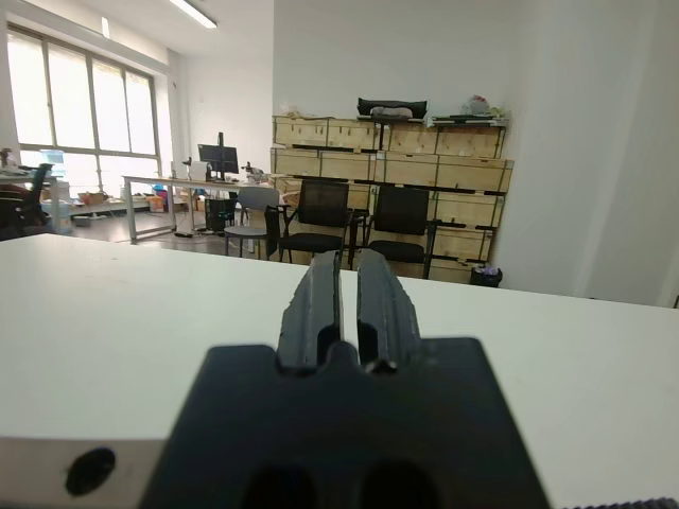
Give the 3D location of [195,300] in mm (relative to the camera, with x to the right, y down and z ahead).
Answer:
(-215, 40, 438)

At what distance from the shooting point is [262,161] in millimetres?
4213

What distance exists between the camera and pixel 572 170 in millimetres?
1977

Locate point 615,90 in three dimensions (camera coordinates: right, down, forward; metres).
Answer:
(1.506, -1.031, 1.743)

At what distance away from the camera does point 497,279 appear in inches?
93.07

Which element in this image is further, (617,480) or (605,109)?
(605,109)

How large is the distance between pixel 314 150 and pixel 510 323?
2672 millimetres

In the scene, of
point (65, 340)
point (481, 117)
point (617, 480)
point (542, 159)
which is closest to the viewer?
point (617, 480)

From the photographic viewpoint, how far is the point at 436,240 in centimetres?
266.2

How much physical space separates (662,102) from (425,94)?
63.17 inches

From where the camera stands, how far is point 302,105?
2910 millimetres

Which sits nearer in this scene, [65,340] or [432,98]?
[65,340]

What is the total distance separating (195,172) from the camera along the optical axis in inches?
127.74

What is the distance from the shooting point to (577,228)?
77.62 inches

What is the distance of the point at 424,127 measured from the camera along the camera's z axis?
2567 mm

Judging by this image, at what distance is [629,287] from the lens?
178.6 cm

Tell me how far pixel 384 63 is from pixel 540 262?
81.18 inches

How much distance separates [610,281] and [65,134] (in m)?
5.574

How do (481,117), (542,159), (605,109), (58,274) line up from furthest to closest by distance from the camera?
(481,117) > (542,159) > (605,109) > (58,274)

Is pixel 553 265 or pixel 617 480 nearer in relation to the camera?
pixel 617 480

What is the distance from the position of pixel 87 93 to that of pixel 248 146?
2.043 meters

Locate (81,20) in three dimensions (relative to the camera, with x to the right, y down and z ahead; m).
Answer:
(-3.127, -2.920, 3.470)

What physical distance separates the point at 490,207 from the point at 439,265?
0.612m
